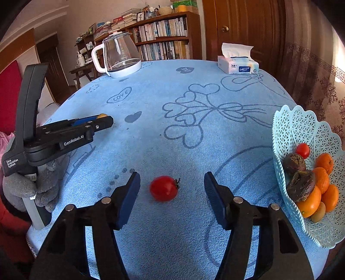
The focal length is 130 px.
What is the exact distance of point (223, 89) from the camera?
0.926 feet

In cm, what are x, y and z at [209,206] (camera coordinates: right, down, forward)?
(4.1, 6.8, 12.2)

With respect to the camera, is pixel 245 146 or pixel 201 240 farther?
pixel 245 146

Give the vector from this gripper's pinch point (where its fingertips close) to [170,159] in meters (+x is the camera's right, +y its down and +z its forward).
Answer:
(-0.001, -0.012, 0.041)

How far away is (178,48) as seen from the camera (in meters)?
1.073

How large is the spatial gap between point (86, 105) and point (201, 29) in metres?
1.304

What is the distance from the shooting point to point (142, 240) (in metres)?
0.102

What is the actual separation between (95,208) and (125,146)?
14.0 centimetres

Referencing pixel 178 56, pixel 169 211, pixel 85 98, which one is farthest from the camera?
pixel 178 56

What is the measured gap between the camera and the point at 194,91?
0.937 feet

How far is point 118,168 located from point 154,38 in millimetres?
1483

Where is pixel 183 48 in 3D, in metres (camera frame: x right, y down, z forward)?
(0.124, -0.887, 1.039)

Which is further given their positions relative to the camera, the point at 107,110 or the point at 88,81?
the point at 88,81

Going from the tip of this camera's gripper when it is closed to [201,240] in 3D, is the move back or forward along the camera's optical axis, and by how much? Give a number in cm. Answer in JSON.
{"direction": "back", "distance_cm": 3.2}

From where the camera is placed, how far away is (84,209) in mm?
64

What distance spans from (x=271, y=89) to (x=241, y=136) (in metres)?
0.246

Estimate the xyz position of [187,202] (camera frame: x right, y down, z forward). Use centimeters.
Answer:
(1.8, 6.5, 12.9)

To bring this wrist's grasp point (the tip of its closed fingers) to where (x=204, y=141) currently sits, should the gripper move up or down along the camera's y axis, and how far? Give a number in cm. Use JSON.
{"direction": "up", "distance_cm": 3.5}

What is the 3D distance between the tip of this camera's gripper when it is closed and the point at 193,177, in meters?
0.033

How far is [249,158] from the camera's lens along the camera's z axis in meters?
0.154

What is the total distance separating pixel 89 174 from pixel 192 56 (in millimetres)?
1267

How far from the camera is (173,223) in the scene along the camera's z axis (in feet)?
0.370

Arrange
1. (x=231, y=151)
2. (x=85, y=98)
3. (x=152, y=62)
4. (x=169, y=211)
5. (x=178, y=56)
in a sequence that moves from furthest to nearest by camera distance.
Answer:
(x=178, y=56) > (x=152, y=62) > (x=85, y=98) > (x=231, y=151) > (x=169, y=211)

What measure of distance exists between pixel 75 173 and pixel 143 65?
0.524m

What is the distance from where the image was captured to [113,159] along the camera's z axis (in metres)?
0.182

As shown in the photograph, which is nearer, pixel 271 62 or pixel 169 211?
pixel 169 211

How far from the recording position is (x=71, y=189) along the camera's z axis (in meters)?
0.144
